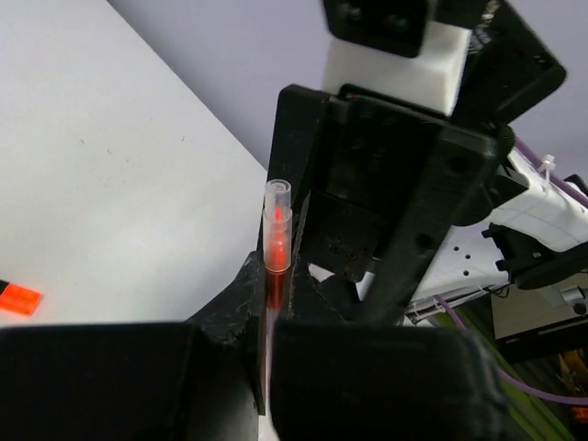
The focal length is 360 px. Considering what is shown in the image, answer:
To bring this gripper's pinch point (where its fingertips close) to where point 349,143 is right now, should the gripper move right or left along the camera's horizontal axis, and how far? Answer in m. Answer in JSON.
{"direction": "right", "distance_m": 0.031}

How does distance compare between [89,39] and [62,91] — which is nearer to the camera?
[62,91]

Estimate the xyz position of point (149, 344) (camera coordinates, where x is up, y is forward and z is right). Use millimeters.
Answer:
(-11, 33, -13)

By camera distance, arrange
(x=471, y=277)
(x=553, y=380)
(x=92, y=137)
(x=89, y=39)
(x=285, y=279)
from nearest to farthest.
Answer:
(x=285, y=279), (x=471, y=277), (x=92, y=137), (x=89, y=39), (x=553, y=380)

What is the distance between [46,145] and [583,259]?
2.213ft

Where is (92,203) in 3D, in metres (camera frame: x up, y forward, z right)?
(0.028, 0.491, -0.276)

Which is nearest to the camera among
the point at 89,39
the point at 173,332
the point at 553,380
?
the point at 173,332

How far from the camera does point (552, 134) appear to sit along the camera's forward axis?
0.60 meters

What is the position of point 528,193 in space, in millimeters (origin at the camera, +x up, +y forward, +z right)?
(26, 304, 200)

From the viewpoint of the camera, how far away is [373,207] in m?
0.17

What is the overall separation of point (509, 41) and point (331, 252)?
0.14 meters

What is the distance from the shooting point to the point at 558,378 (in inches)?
143.80

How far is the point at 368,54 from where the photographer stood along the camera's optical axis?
0.463 ft

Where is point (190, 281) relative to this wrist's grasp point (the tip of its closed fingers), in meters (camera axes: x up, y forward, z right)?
(-0.069, 0.383, -0.147)

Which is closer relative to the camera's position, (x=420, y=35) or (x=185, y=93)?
(x=420, y=35)

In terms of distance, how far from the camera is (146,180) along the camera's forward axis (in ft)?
1.86

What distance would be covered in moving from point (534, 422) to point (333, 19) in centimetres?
383.7

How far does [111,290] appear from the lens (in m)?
0.45

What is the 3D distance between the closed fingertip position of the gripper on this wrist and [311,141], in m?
0.05

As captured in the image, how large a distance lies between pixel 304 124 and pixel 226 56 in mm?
667

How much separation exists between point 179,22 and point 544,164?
2.321ft

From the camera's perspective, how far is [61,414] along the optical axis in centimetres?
2.9

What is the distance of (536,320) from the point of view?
121.31 inches

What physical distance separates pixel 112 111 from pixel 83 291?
0.31 m

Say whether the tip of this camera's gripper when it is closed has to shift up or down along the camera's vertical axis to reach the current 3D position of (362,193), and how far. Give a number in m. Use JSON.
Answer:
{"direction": "up", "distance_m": 0.031}

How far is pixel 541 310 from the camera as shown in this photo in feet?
10.20

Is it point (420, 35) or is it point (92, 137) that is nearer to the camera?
point (420, 35)
